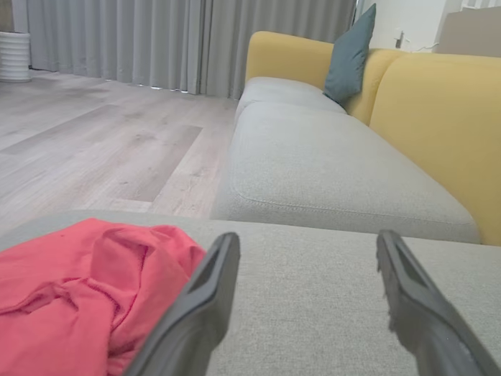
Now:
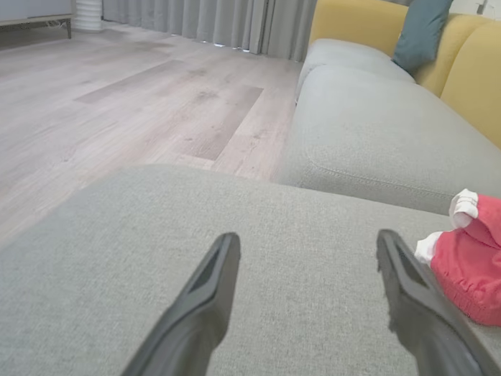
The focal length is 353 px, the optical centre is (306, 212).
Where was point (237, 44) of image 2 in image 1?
[175, 86]
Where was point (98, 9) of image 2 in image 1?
[25, 59]
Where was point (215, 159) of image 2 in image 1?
[153, 201]
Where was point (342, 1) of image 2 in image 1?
[272, 42]
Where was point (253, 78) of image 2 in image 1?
[192, 117]
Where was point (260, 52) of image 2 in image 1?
[199, 93]
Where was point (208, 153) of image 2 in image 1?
[145, 195]
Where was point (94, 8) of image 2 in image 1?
[21, 57]
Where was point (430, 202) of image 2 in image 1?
[354, 222]
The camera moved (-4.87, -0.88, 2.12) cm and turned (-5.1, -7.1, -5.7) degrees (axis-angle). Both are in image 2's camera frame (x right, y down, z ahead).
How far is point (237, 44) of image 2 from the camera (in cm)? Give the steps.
In image 1: (175, 86)
Lens distortion: small
With the camera's turn undone = (175, 86) rotated by (5.1, 7.1, 5.7) degrees = (233, 44)
Parallax in x = 233 − 237 = -4 px, too small to triangulate
Estimated depth ≈ 344.5 cm
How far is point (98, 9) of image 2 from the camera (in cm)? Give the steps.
In image 1: (25, 59)
Lens distortion: too large to triangulate
Estimated depth ≈ 274.2 cm
